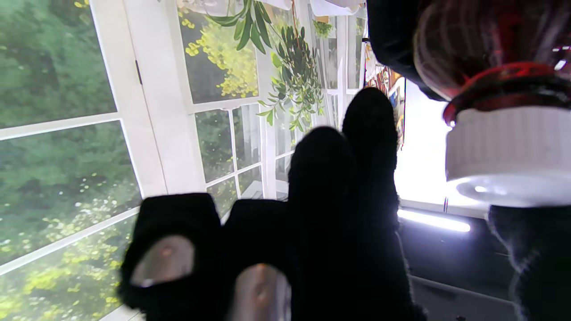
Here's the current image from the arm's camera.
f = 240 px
Compared with the spot at (x=540, y=203), the spot at (x=219, y=55) is farther from the lens by forty-five centimetres.
In this image, the depth of the spot at (x=135, y=152) is roughly forty-two centimetres.
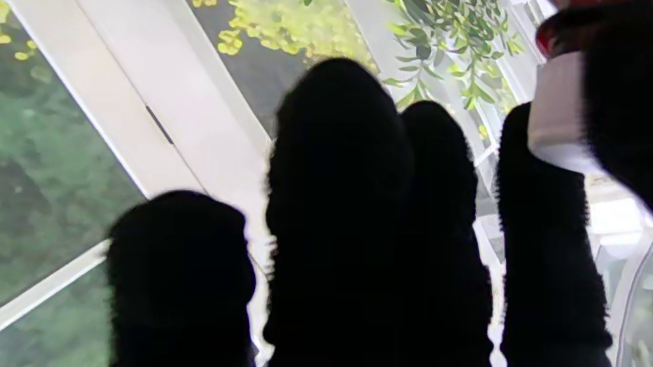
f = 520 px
Compared with the cap at (x=554, y=115), the spot at (x=188, y=151) is farther from the lens by forty-one centimetres.
In this image, the depth of the spot at (x=20, y=93) is roughly forty-three centimetres.
